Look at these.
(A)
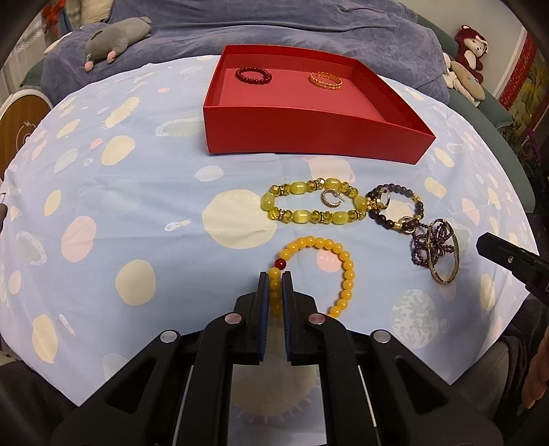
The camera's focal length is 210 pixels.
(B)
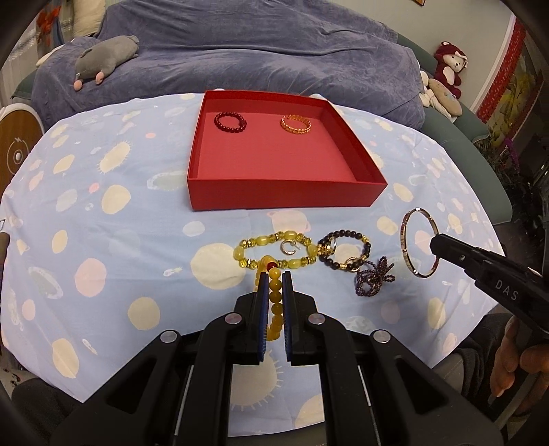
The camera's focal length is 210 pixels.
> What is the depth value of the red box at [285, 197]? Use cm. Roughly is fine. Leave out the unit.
23
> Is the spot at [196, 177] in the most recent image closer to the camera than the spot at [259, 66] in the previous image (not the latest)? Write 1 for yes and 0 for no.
1
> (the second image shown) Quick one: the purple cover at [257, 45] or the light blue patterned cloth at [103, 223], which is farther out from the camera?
purple cover
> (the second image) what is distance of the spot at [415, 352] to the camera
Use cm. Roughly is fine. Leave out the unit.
17
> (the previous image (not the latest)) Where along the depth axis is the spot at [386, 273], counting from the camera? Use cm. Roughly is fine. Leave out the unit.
14
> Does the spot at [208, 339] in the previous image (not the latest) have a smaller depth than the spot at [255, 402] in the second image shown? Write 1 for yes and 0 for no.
1
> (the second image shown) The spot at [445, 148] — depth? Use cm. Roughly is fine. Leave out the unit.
83
